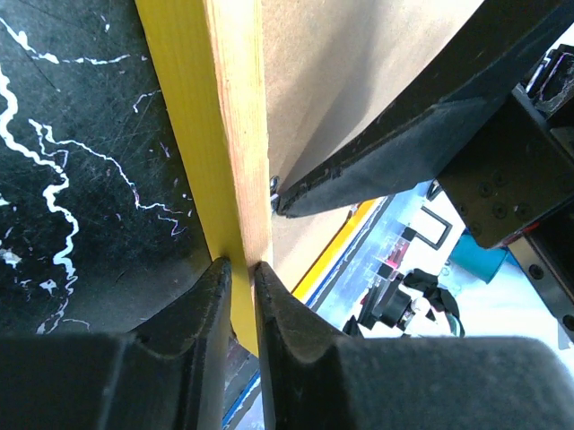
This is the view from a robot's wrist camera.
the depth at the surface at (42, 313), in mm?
90
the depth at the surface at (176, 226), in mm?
122
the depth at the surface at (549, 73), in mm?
432
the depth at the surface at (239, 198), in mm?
109
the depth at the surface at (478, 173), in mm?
162
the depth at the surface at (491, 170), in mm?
157
